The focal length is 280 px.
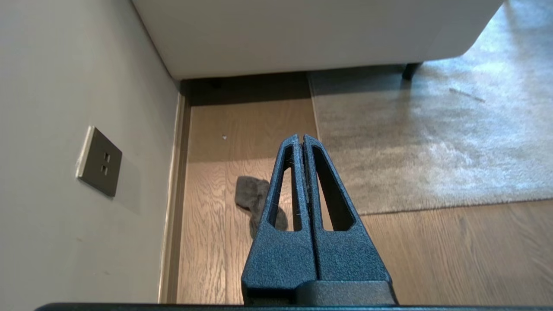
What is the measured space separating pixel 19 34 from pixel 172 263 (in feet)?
1.725

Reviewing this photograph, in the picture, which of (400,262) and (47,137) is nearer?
(47,137)

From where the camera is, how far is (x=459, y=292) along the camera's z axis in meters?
0.672

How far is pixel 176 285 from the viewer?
0.681 metres

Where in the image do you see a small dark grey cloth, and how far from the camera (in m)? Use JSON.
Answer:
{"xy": [252, 199], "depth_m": 0.725}

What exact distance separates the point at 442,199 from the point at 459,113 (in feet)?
1.021

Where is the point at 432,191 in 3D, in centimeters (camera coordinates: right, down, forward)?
(42.6, 8.6, 77.6)

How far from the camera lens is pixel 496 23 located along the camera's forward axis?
107.6 centimetres

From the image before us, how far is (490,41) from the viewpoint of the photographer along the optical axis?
3.398 ft

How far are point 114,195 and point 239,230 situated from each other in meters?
0.355

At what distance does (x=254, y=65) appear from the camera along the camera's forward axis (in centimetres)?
76.1

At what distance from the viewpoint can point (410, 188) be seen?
78.1 cm

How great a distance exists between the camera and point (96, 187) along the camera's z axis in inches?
16.57

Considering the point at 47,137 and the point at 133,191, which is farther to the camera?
the point at 133,191

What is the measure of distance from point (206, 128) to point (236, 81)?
207 mm

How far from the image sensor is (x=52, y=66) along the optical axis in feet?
1.151

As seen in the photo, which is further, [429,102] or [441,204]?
[429,102]

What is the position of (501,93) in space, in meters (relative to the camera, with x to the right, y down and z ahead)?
(0.741, -0.225, 0.927)
